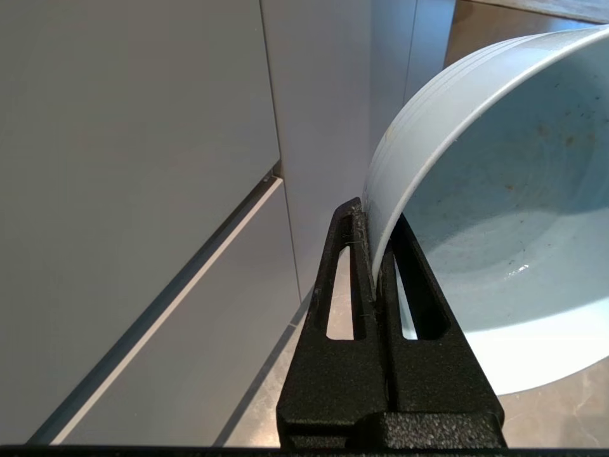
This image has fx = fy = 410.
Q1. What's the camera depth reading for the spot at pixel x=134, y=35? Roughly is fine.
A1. 27 cm

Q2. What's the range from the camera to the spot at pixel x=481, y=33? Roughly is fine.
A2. 157 cm

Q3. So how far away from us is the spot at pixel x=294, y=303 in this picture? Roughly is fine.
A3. 71 cm

